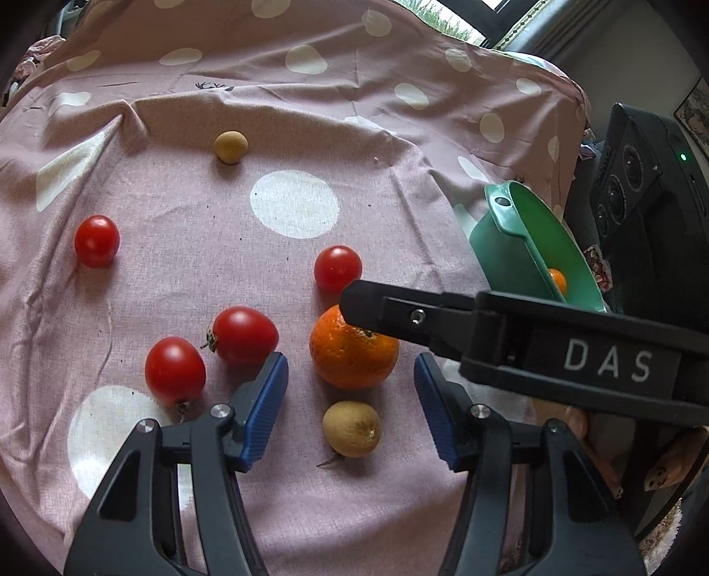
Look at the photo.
Input: In terms of depth, which comes first from the camera: pixel (490, 418) or pixel (399, 496)? Reply in plain English.
Output: Pixel (490, 418).
Input: Does pixel (462, 252) lie farther from the camera than pixel (270, 327)?
Output: yes
Input: If I drew a straight line from pixel (270, 327) to pixel (490, 418), how long would it be? Reply in plain English.
Output: I get 9.4 centimetres.
Input: Please tell me the depth of pixel (282, 325) as seen from the camera. Reply in plain English.
Output: That's 13.9 centimetres.
Input: Report the depth value at pixel (424, 280). Reply in plain English.
Output: Estimated at 17.9 centimetres.
Input: What depth would a depth sensor at the camera report for pixel (179, 367)? Reply in plain English.
Output: 8.5 centimetres.
